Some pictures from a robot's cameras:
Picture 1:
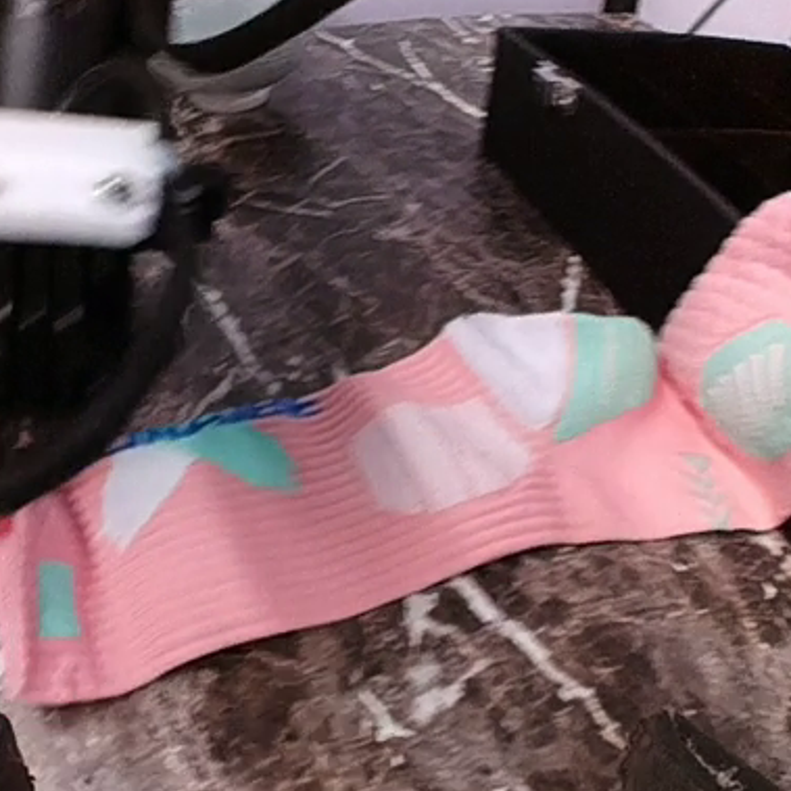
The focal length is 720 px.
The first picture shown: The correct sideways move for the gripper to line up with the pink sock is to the right.
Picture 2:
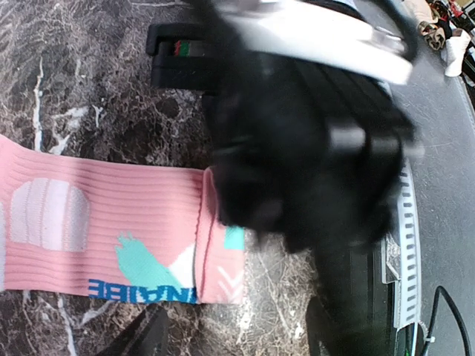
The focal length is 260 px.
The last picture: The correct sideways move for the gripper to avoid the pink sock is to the right.
